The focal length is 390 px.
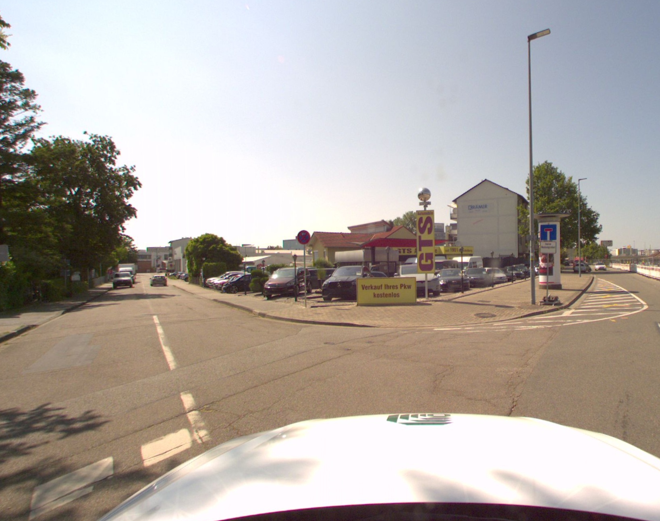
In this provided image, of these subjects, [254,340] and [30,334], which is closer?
[254,340]

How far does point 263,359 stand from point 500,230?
59.2 m

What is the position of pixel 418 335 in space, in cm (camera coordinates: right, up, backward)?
(219, -179, -918)

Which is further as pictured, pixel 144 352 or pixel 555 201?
pixel 555 201

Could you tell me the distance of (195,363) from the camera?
741 cm

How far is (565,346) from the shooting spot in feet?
21.6

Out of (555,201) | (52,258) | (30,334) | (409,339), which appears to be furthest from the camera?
(555,201)

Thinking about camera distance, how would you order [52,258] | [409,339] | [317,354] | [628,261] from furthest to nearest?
1. [628,261]
2. [52,258]
3. [409,339]
4. [317,354]

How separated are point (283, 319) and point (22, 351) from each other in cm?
628

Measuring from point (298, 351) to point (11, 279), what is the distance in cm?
1918

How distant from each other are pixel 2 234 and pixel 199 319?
21541mm

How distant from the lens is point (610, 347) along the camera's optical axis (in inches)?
243

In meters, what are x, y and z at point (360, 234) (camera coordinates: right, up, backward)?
(5.22, 3.97, -60.13)

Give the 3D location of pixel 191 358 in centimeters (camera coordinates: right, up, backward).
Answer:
(-238, -177, -776)

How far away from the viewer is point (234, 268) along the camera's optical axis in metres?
53.0

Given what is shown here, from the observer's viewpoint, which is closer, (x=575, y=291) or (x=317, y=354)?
(x=317, y=354)

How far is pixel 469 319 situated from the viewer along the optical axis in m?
11.5

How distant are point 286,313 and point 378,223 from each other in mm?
46919

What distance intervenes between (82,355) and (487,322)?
9.71 metres

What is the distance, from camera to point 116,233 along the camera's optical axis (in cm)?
4057

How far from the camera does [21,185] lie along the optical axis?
96.1 feet

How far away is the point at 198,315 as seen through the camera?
1626 cm

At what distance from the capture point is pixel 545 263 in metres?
20.3
